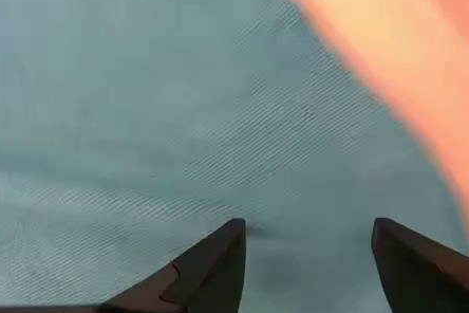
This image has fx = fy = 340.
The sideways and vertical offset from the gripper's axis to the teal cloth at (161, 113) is 5.8 centimeters to the left and 3.2 centimeters up.
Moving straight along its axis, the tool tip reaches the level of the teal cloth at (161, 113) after 3.7 centimeters.
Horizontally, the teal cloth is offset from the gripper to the left.
